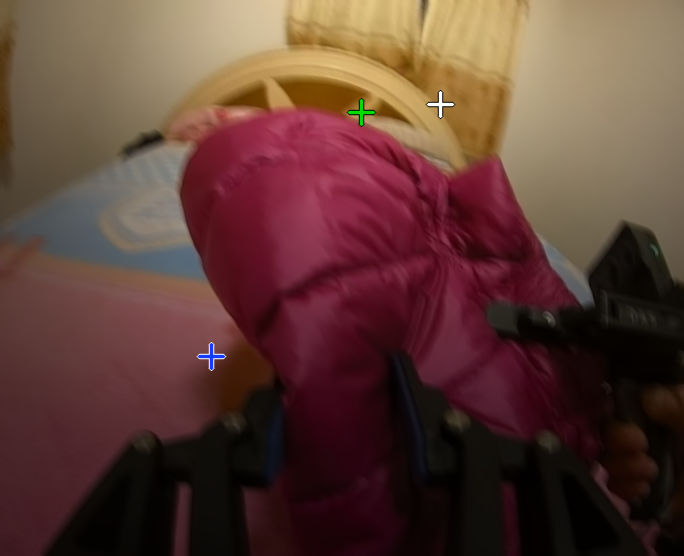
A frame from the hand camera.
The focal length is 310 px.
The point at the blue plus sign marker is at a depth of 27.8 centimetres.
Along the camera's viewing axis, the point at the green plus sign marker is 156.7 centimetres out.
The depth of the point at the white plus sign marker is 157.8 centimetres.
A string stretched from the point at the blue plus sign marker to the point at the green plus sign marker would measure 165.4 centimetres.
